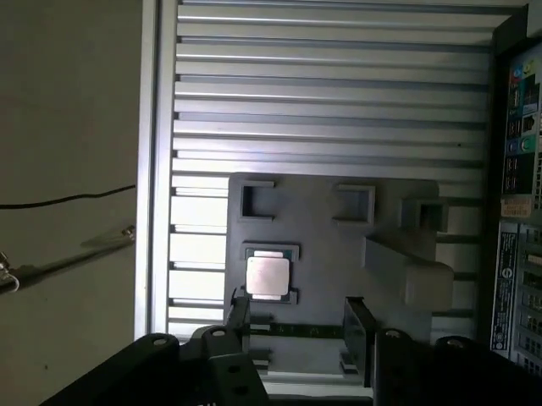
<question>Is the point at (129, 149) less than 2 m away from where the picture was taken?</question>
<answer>Yes</answer>
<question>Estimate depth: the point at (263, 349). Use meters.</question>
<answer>0.351 m</answer>
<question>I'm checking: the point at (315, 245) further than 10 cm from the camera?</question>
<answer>Yes</answer>
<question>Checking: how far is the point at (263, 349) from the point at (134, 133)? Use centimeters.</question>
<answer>101.7 cm</answer>
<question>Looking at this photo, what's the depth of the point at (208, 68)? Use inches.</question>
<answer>13.7 in</answer>
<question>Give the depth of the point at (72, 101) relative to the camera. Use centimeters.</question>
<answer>115.7 cm</answer>
